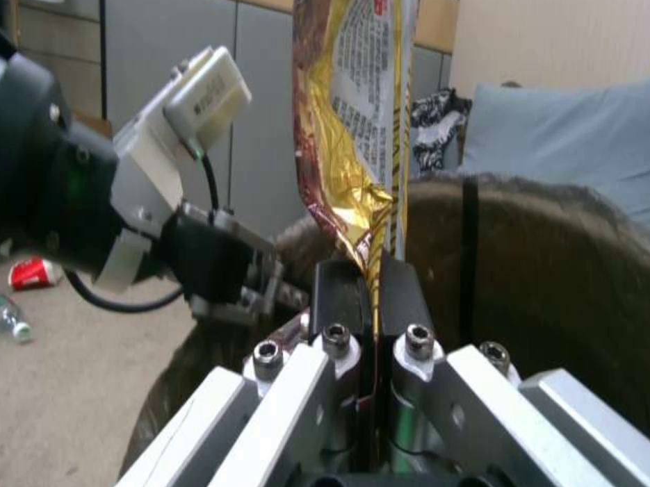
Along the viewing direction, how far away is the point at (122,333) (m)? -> 0.895
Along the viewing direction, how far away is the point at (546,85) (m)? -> 1.251
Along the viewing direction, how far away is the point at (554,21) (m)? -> 1.229
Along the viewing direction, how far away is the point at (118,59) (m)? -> 1.507
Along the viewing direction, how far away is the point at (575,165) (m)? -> 0.909
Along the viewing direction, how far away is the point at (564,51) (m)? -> 1.189
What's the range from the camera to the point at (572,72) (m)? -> 1.157
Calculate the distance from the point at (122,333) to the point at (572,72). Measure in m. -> 1.541
